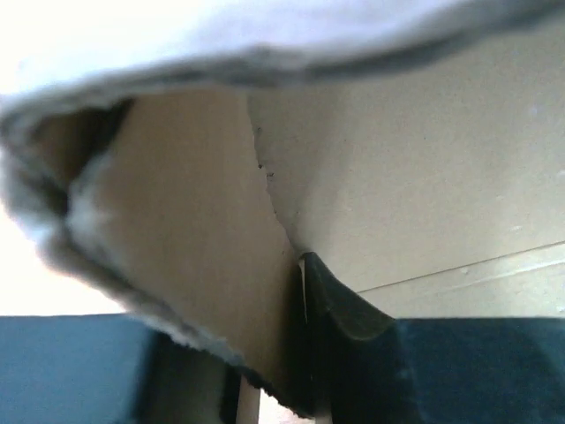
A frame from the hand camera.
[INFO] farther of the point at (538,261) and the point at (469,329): point at (538,261)
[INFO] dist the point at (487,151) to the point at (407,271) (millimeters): 73
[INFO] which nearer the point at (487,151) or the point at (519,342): point at (519,342)
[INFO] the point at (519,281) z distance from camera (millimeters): 180
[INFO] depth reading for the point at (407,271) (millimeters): 180
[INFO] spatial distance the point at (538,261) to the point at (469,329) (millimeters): 182
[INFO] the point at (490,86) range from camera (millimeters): 120
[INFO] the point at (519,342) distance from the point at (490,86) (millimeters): 115
